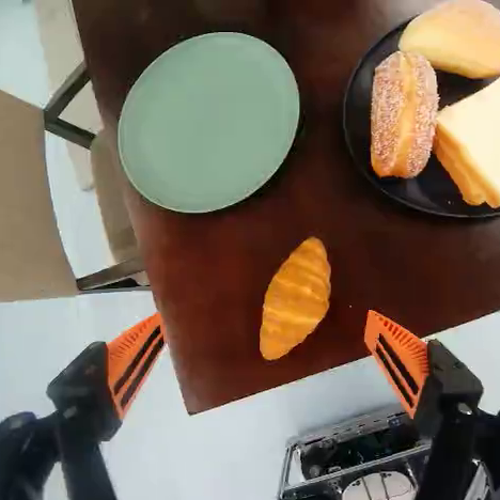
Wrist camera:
**Compare the green plate at (208, 123) with the black plate at (448, 204): which one is closer to the camera? Format: JSON**
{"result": "black plate"}

**What is the longest measurement of the golden croissant? In metres, please. Format: JSON**
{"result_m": 0.143}

**How broad is the golden croissant? In metres, please. Format: JSON**
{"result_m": 0.067}

**How far do you reckon the green plate at (208, 123) is from the golden croissant? In metres, please. Format: JSON**
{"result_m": 0.271}

**camera to the golden croissant distance pls
In metres, please. Format: JSON**
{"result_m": 0.265}

